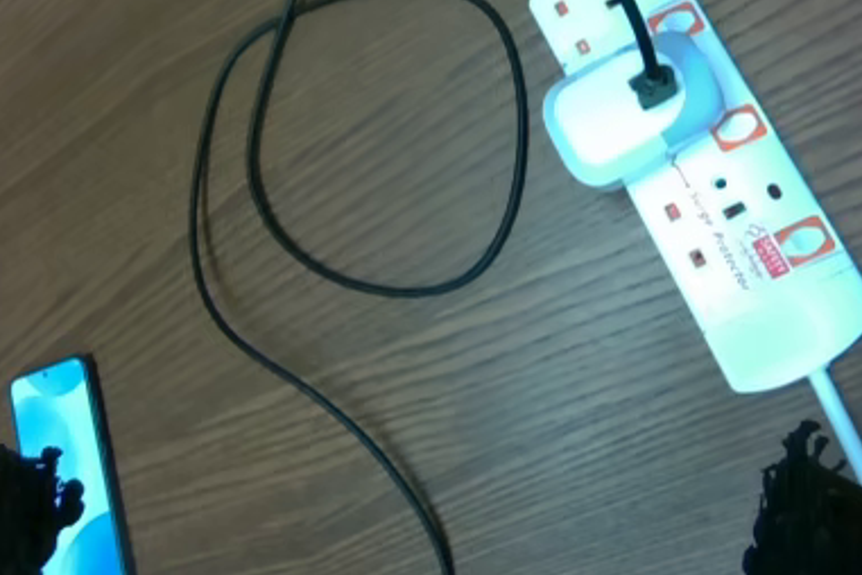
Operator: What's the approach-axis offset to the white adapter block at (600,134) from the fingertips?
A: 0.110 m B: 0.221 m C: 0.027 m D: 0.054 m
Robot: B
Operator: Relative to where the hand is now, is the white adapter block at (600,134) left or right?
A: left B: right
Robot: B
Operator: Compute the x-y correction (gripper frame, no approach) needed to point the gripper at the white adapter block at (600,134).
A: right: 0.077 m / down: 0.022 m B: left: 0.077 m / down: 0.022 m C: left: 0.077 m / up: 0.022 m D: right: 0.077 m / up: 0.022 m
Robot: A
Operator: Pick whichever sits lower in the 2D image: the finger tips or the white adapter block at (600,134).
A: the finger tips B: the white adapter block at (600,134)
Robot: A
